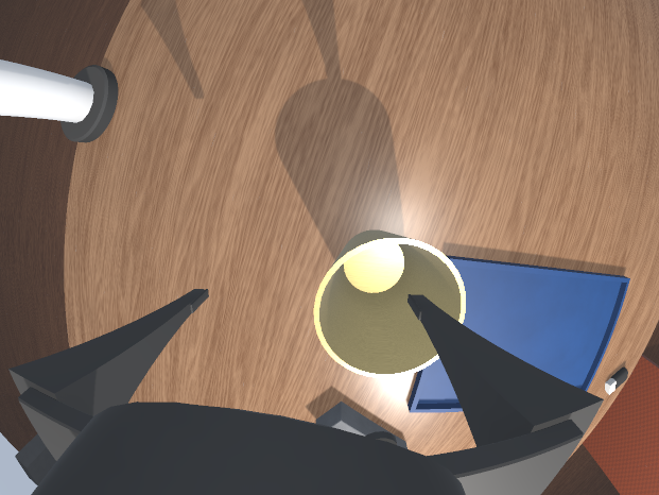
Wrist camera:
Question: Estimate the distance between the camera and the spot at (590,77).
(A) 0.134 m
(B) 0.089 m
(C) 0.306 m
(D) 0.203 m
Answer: D

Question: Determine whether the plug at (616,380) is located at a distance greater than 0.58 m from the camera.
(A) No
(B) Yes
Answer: A

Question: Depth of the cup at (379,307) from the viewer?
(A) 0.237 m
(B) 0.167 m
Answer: A

